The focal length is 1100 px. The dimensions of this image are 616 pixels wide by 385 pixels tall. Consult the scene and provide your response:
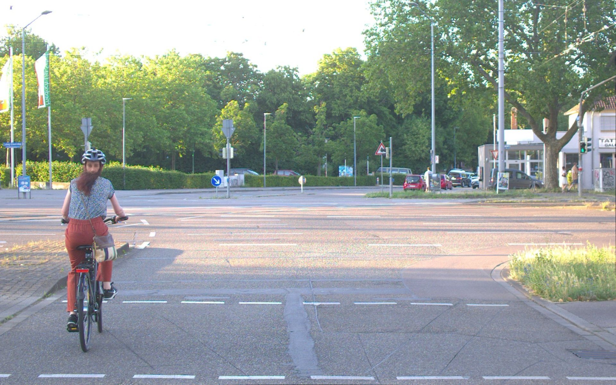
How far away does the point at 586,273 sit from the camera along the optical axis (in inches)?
592

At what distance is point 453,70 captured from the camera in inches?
2761

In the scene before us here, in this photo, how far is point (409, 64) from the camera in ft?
215

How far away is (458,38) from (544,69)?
5.21m

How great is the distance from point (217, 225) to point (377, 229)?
14.0ft

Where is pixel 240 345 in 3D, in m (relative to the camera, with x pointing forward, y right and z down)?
(10.12, -0.60, 1.44)

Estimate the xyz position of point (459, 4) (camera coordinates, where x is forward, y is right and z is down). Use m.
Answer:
(61.13, 8.57, -10.19)

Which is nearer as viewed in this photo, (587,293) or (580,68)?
(587,293)

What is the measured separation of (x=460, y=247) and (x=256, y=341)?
12.1 meters

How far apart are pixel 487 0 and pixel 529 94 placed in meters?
7.51

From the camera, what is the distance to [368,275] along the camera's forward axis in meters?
16.5

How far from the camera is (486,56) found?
66.9m

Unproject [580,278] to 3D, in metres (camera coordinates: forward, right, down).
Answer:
(14.54, 3.64, 1.18)

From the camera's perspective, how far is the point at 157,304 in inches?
506

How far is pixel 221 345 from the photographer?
10.1 meters

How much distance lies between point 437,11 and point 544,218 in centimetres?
3449

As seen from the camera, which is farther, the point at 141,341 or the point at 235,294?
the point at 235,294

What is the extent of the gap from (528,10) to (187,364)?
62325mm

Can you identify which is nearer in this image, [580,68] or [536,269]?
[536,269]

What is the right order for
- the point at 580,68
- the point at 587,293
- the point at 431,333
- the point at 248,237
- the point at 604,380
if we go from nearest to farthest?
1. the point at 604,380
2. the point at 431,333
3. the point at 587,293
4. the point at 248,237
5. the point at 580,68

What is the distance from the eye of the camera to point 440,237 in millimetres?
24161

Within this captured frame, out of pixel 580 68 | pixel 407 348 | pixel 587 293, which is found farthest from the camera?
pixel 580 68

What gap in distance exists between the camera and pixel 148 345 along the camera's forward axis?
10062 mm
